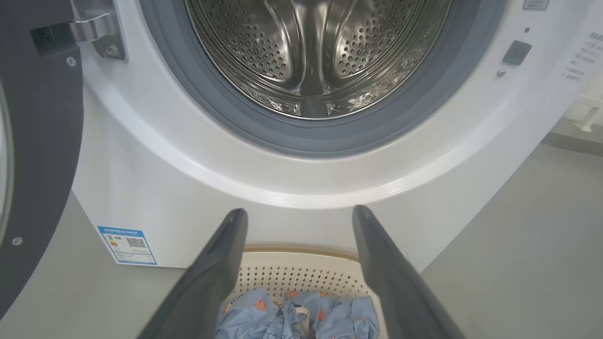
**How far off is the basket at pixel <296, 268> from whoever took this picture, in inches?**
I'd estimate 17.3 in.

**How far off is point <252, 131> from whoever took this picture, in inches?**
I'd estimate 11.9 in.

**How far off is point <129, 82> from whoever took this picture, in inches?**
I'd estimate 10.0 in.

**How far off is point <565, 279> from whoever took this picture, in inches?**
I'd estimate 24.0 in.

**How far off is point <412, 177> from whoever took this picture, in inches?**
I'd estimate 13.9 in.

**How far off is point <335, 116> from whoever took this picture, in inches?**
I'd estimate 13.1 in.

